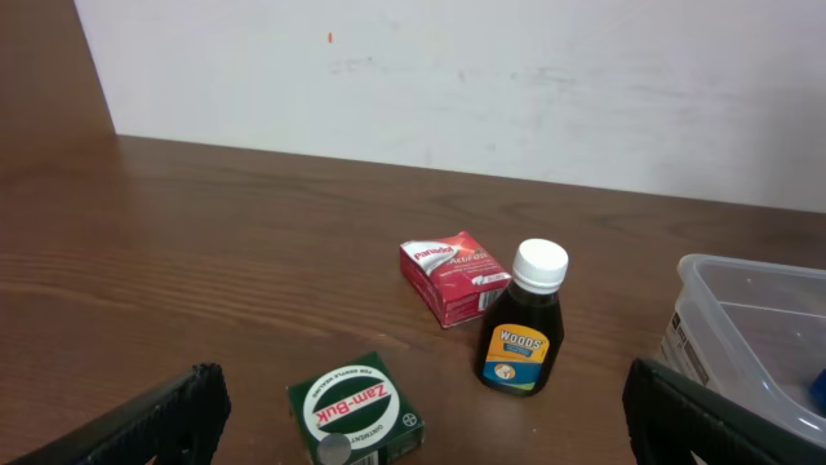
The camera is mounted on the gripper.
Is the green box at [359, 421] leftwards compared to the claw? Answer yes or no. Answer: yes
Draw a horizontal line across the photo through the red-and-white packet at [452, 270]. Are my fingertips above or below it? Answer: below
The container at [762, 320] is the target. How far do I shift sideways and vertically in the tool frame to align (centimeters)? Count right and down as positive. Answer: 24.3, 11.1
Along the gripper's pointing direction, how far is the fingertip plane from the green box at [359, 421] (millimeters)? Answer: 95
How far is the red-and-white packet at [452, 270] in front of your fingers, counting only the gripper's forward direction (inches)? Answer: 9.1
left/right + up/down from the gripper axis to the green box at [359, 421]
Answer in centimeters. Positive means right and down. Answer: -3.2, 12.8
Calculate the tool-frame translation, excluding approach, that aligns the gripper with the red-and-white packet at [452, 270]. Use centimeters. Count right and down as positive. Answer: 3.0, 11.0
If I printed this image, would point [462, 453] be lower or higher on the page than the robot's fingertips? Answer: lower
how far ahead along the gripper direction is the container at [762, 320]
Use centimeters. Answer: 16.4
